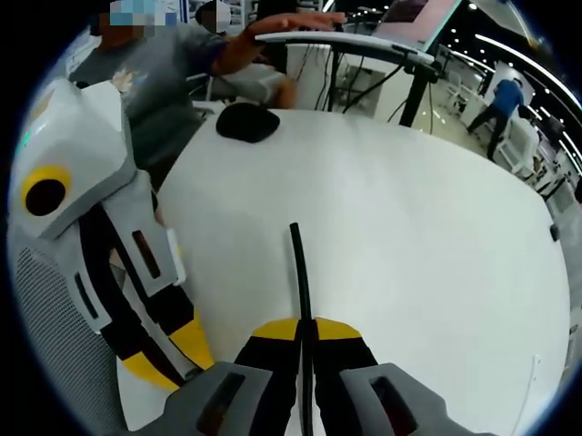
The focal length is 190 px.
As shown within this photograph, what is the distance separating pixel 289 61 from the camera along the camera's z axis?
3.700 ft

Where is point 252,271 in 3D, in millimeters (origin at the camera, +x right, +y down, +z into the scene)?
(-39, 38, 154)

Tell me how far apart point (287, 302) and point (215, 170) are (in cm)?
17.4

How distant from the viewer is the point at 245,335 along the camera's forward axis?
0.13 metres

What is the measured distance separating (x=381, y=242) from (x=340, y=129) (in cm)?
19.2

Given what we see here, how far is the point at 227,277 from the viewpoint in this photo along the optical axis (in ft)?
0.49

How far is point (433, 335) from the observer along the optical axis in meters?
0.12

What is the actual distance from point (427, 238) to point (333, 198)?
114 mm

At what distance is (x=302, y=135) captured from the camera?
0.25 m

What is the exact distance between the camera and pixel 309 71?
111.7cm

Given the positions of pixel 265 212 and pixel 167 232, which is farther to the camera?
pixel 265 212

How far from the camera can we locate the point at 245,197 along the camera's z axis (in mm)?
193

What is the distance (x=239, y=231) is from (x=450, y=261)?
0.736ft

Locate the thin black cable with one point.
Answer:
[297, 263]

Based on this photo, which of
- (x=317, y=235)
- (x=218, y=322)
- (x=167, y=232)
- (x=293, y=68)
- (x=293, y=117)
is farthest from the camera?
(x=293, y=68)

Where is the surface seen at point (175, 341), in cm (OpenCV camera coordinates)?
(-6.9, 6.5, 7.6)

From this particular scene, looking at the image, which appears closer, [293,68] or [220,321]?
[220,321]

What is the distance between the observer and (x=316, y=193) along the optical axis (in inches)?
7.79
